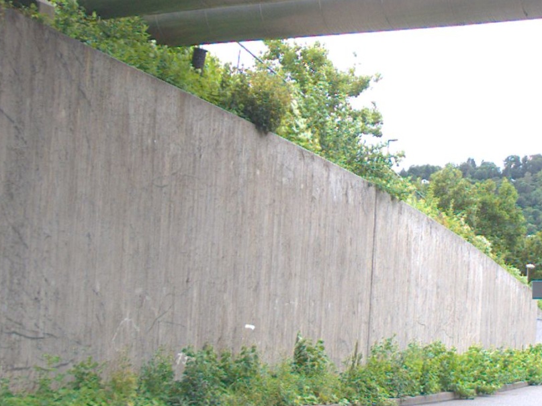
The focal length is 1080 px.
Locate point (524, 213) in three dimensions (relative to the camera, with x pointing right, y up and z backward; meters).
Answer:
(14.28, -0.54, -60.36)

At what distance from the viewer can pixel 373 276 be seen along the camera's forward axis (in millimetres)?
19883

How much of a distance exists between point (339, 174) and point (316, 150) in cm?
93

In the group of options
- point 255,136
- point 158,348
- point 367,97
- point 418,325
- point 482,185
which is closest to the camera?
point 158,348

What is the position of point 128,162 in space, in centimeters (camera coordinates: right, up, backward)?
(-169, 46, -1338)

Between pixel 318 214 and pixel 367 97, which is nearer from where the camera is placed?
pixel 318 214

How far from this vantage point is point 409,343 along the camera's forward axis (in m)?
22.1

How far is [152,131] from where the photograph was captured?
1373cm

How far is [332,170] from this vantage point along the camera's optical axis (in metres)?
18.2

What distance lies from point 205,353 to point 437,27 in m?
5.17

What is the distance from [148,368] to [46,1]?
4.81 metres

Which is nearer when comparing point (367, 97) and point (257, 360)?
point (257, 360)

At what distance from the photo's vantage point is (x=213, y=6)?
14.2 metres

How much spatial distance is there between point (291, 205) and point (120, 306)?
174 inches

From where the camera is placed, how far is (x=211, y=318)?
48.9 feet

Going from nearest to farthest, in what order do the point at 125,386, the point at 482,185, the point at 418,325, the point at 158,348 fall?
the point at 125,386 → the point at 158,348 → the point at 418,325 → the point at 482,185

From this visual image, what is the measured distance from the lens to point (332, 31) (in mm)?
14957

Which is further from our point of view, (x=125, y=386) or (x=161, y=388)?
(x=161, y=388)

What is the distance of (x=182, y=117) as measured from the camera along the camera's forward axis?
47.1 feet

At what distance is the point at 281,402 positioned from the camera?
1409 centimetres

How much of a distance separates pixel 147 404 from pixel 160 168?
3.23 m

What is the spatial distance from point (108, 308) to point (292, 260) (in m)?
4.51

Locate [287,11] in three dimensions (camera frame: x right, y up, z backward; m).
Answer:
(0.24, 2.49, -15.04)
